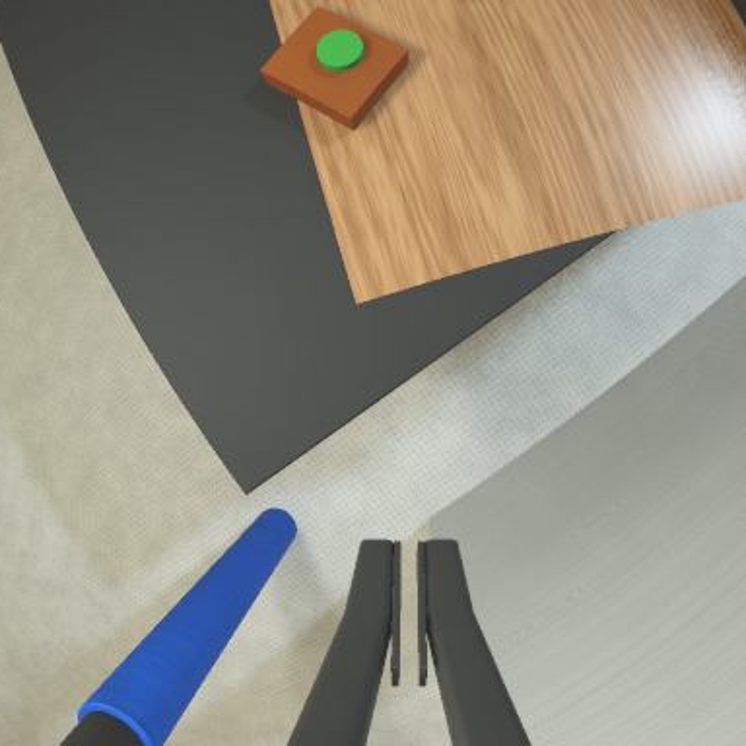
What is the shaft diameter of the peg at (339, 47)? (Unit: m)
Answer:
around 0.034 meters
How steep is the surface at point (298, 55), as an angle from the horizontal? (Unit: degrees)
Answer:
around 0 degrees
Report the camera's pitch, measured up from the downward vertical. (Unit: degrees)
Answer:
around 5 degrees
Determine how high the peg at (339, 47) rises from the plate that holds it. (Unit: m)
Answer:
around 0.008 meters
